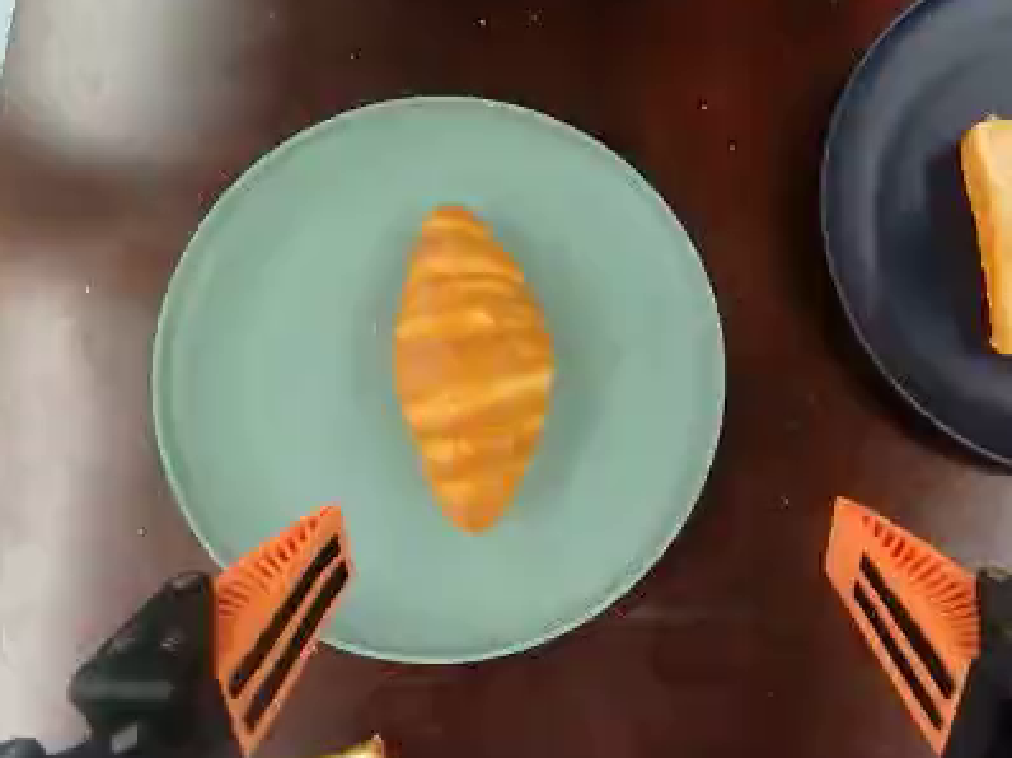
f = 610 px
| estimated width of the croissant @ (471, 334) | 6 centimeters |
| camera range to the croissant @ (471, 334) | 24 centimeters |
| the croissant @ (471, 334) tip-to-tip length | 14 centimeters |
| estimated depth of the green plate @ (273, 387) | 28 centimeters |
| Distance (the croissant @ (471, 334), the green plate @ (273, 387)) | 11 centimeters |
